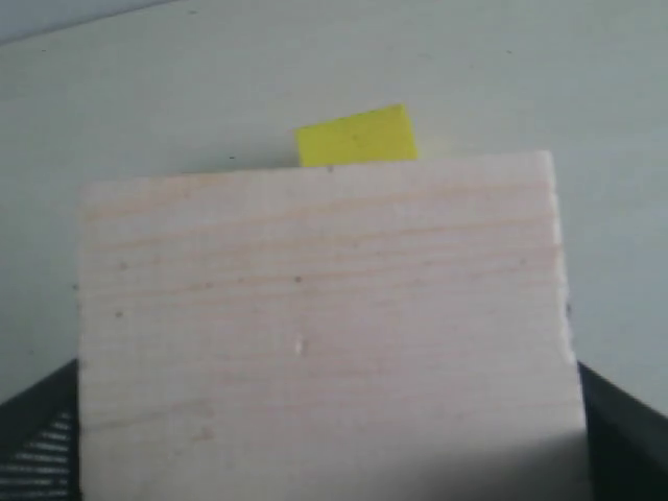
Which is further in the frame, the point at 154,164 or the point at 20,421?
the point at 154,164

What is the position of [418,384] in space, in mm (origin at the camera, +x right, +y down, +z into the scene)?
(11, 21, 68)

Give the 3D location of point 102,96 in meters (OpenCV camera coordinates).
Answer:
(-0.158, -0.090, 0.357)

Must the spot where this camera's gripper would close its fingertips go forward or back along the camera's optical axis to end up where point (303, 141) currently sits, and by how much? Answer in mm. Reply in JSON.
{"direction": "forward", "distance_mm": 144}

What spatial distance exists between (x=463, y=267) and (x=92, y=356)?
52 mm

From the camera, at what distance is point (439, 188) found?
0.238ft

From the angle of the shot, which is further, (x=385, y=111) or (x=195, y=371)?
(x=385, y=111)

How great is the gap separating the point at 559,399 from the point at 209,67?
0.331m

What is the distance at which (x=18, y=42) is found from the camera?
1.235ft

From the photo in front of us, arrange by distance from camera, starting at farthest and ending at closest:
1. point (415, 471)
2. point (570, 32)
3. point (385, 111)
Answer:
point (570, 32) → point (385, 111) → point (415, 471)

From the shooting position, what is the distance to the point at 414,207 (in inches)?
2.84

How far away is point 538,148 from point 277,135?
0.161 m

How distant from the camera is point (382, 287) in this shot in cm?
7.0

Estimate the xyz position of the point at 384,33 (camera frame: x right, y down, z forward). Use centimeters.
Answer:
(3.4, -12.6, 33.7)

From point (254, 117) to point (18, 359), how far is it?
0.214m

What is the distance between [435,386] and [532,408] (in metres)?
0.013

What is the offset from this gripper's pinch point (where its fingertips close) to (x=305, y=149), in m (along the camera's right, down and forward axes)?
(-0.015, -0.072, 0.143)

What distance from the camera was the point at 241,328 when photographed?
0.070 metres

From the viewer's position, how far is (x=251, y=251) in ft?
0.234

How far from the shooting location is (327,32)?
343 millimetres

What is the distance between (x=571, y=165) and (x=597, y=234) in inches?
1.68

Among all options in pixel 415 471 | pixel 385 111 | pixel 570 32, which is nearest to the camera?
pixel 415 471

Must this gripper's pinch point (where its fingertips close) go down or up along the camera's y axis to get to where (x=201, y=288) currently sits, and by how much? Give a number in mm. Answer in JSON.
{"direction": "up", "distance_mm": 23}

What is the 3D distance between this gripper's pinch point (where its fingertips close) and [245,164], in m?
0.232

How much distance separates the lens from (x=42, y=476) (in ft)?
0.219

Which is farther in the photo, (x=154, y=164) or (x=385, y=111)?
(x=154, y=164)

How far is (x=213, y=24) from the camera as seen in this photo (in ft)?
1.169
